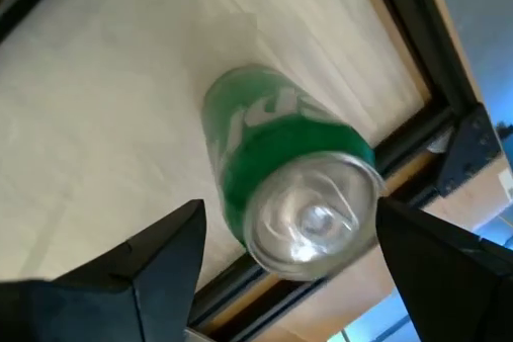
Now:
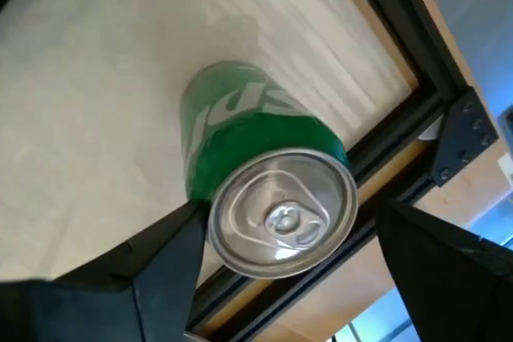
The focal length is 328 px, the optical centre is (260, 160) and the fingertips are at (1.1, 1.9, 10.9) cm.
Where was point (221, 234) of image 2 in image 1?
[255, 233]
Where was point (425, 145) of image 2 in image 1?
[431, 158]
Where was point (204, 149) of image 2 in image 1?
[245, 149]
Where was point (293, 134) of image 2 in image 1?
[329, 138]
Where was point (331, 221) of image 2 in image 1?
[358, 223]
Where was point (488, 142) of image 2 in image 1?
[492, 157]
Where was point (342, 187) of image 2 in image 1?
[371, 192]
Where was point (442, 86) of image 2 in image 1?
[455, 101]
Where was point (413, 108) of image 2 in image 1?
[425, 121]
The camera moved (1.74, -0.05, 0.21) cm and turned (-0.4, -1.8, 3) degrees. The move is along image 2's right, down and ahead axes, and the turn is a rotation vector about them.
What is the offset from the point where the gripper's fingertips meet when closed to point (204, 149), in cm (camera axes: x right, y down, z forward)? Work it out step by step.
Match in image 1: (245, 149)
Lens distortion: small
Without the rotation = (245, 149) rotated by (0.4, 1.8, -3) degrees = (255, 147)
Disparity in x = 255 − 204 = 51 px
Pixels from centre = 255 − 260 = -5 px
Depth = (focal length × move right − pixels from centre × move ahead) ÷ disparity = (328 × 1.74 − (-5) × 0.21) ÷ 51 = (570.72 − (-1.05)) ÷ 51 = 571.77 ÷ 51 = 11.2 cm
Right of the camera = (x − centre x) × depth ÷ focal length = (204 − 260) × 11.2 ÷ 328 = -1.9 cm
Down from the camera = (y − centre y) × depth ÷ focal length = (149 − 160) × 11.2 ÷ 328 = -0.4 cm
From the fingertips = (right, down, depth) − fingertips = (-1.9, -0.4, 11.2) − (1.1, 1.9, 10.9) = (-3.0, -2.3, 0.3) cm
Between the fingers? no
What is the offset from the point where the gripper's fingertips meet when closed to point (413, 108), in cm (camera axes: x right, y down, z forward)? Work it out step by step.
Match in image 1: (425, 121)
Lens distortion: small
Without the rotation = (425, 121) rotated by (0.4, 1.8, -3) degrees = (436, 109)
Disparity in x = 436 − 413 = 23 px
Pixels from centre = 436 − 260 = 176 px
Depth = (focal length × move right − pixels from centre × move ahead) ÷ disparity = (328 × 1.74 − 176 × 0.21) ÷ 23 = (570.72 − 36.96) ÷ 23 = 533.76 ÷ 23 = 23.2 cm
Right of the camera = (x − centre x) × depth ÷ focal length = (413 − 260) × 23.2 ÷ 328 = 10.8 cm
Down from the camera = (y − centre y) × depth ÷ focal length = (108 − 160) × 23.2 ÷ 328 = -3.7 cm
From the fingertips = (right, down, depth) − fingertips = (10.8, -3.7, 23.2) − (1.1, 1.9, 10.9) = (9.7, -5.6, 12.3) cm
Between the fingers? no
